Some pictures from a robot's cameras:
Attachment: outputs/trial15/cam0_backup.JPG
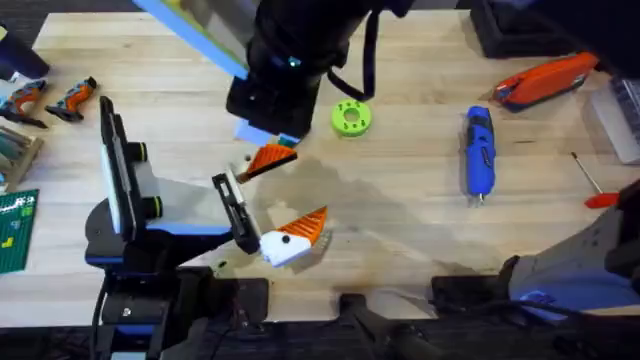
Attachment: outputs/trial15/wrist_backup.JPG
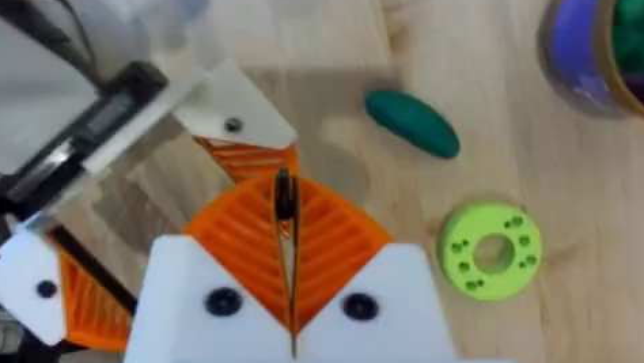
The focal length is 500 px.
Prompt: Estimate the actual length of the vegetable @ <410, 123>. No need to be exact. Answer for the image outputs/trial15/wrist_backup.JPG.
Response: About 9 cm.

